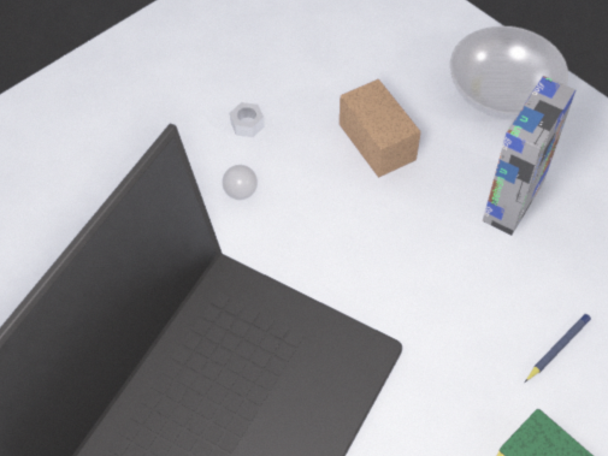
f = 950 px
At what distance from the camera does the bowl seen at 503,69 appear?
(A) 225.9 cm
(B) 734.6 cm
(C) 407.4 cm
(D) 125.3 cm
(D)
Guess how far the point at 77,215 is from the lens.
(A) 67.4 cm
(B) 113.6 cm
(B)
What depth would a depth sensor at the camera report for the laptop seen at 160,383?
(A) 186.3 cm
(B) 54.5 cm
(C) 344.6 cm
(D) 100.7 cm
(D)
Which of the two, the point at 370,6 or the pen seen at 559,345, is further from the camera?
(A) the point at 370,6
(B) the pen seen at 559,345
(A)
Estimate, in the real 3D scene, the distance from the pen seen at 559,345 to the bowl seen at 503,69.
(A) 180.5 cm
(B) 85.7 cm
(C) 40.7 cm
(C)
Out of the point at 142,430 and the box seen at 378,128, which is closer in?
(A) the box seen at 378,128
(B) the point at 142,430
(B)
